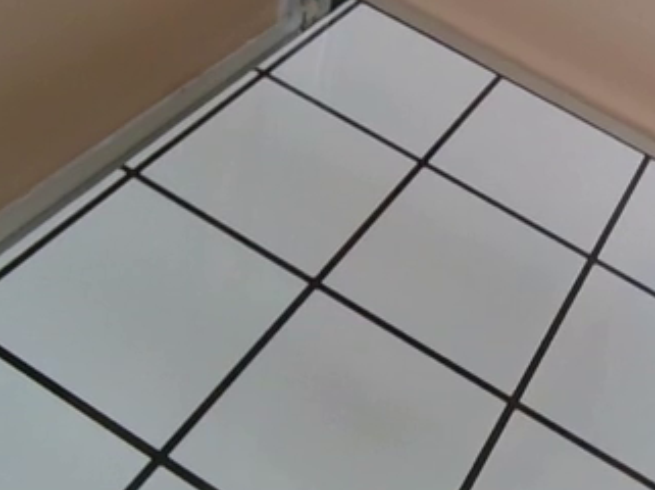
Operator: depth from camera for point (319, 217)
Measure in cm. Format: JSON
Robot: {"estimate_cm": 38.3}
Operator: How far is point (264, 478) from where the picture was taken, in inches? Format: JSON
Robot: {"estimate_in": 11.7}
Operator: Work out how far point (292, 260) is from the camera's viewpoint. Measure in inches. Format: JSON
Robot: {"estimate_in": 14.3}
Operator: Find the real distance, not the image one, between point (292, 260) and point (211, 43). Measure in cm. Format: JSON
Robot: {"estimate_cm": 15.9}
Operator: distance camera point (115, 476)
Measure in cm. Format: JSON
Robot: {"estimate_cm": 29.1}
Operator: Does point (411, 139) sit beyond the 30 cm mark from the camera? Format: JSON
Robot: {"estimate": true}
